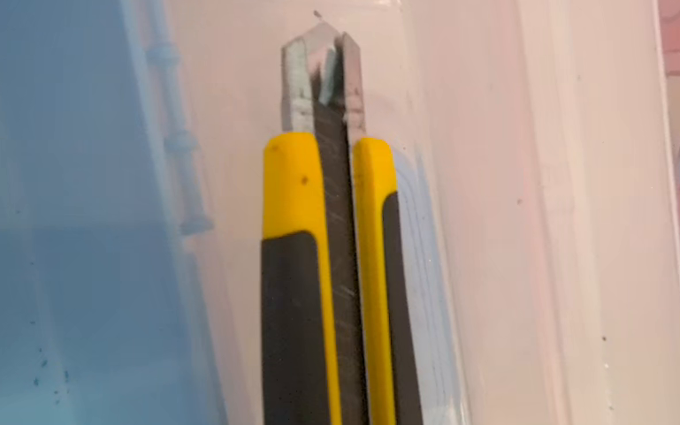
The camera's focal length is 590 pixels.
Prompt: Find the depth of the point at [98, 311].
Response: about 0.174 m

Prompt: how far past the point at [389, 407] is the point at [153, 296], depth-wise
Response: about 0.060 m

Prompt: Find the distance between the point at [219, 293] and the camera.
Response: about 0.198 m

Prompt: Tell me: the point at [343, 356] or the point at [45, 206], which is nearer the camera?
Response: the point at [343, 356]

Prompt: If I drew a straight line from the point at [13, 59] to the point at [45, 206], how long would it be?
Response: about 0.036 m

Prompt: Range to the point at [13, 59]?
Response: about 0.165 m

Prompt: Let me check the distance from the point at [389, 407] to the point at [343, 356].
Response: about 0.015 m

